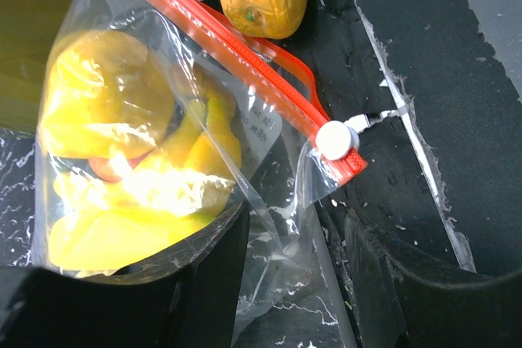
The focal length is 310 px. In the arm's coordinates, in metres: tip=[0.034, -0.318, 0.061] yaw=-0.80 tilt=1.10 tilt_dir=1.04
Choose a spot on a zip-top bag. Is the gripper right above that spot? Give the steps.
Zip-top bag: pixel (106, 108)
Going straight down, the gripper lands at: (339, 219)
Offset right in the image ≈ -0.101 m
Offset up in the image ≈ 0.061 m
Image right, in the arm's axes = (cos(yaw), sin(yaw)) = (cos(-0.80), sin(-0.80)) = (0.697, -0.717)
Image up, in the arm's axes = (-sin(yaw), cos(yaw)) = (0.717, 0.697)
Move = offset right · image right + offset up · image up = -0.101 · (0.697, -0.717) + 0.061 · (0.717, 0.697) = (-0.027, 0.115) m
Goal = tip + move = (0.034, -0.318) + (-0.027, 0.115) = (0.007, -0.203) m
Distance to move = √((-0.027)² + 0.115²) = 0.118 m
Lined up (within 0.02 m)? 0.118 ≥ 0.02, so no
